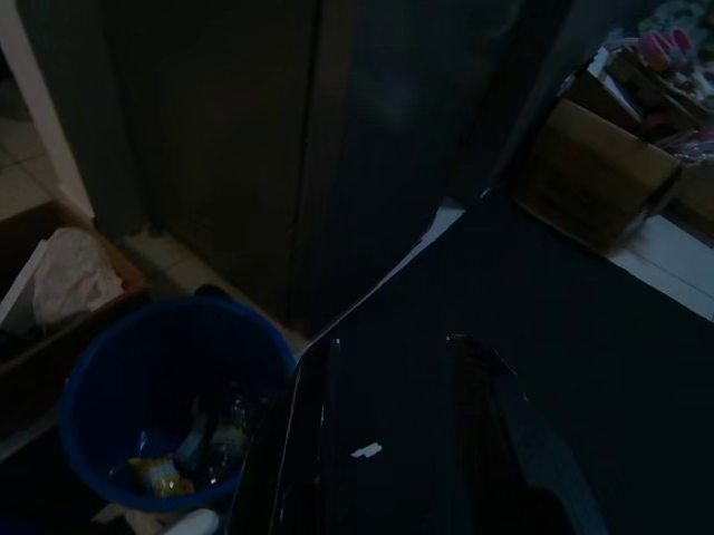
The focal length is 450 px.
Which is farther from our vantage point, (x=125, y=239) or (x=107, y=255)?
(x=125, y=239)

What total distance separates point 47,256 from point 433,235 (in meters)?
0.851

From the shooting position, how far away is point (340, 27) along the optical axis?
0.473 metres

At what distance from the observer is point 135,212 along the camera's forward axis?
100.1 cm

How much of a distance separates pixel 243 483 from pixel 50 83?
2.968 ft

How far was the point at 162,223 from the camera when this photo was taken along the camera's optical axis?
1.016 metres

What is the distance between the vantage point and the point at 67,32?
0.723 meters

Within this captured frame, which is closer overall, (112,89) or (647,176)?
(112,89)

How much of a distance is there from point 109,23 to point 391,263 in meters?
0.697

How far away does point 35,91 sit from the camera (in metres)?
0.793

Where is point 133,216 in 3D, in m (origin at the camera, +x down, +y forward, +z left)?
(-0.102, 1.001, 0.499)

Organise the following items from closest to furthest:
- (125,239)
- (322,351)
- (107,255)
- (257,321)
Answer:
(322,351) → (257,321) → (107,255) → (125,239)

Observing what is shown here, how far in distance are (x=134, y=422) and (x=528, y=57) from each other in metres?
1.029

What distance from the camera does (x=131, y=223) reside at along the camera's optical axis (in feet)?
3.310

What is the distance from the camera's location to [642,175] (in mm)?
1101

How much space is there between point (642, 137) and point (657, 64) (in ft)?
0.556

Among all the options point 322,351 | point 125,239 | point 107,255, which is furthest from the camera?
point 125,239

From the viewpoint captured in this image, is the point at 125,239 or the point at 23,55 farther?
the point at 125,239

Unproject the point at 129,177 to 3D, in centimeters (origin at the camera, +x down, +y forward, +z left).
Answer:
(-17.8, 94.5, 47.8)

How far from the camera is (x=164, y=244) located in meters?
1.017

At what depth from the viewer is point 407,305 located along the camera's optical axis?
1.025m

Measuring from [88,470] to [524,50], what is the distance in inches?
41.65

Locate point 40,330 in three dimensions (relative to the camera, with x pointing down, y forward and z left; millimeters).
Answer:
(119, 792, 558)
